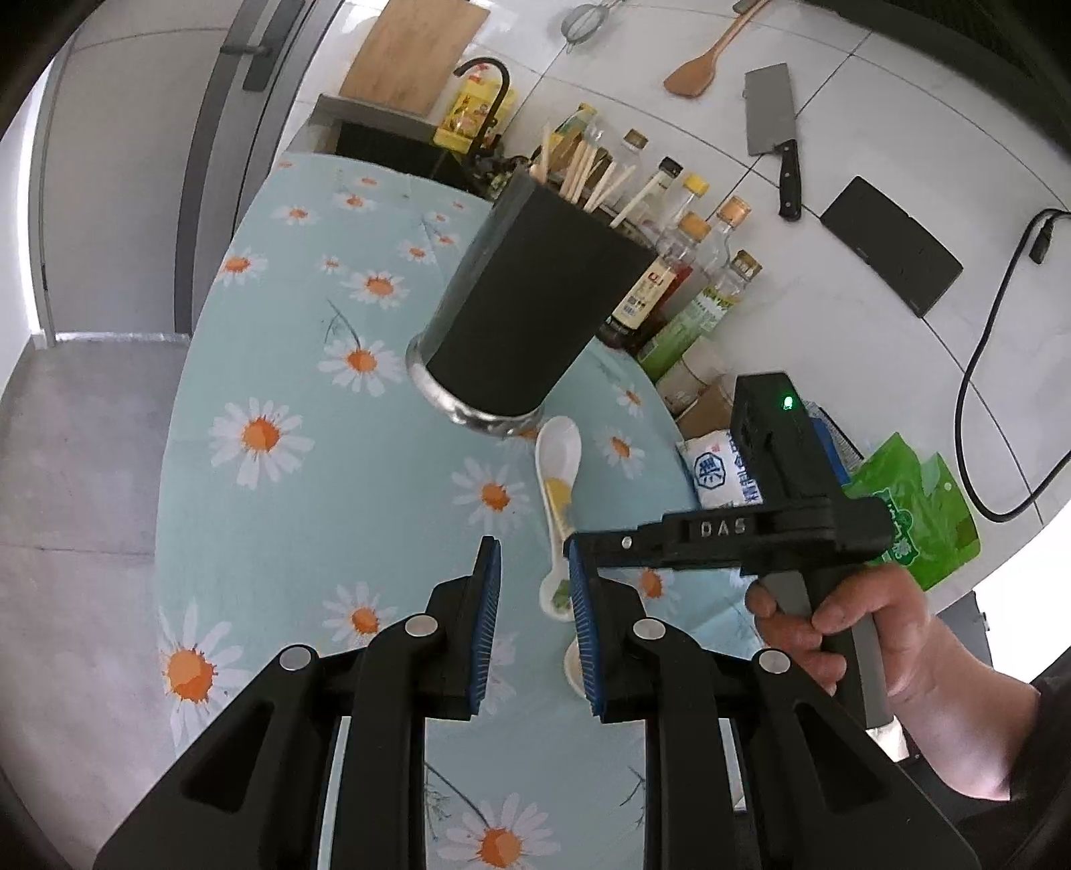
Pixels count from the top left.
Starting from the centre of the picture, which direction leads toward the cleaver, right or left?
right
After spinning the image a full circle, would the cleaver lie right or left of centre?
right
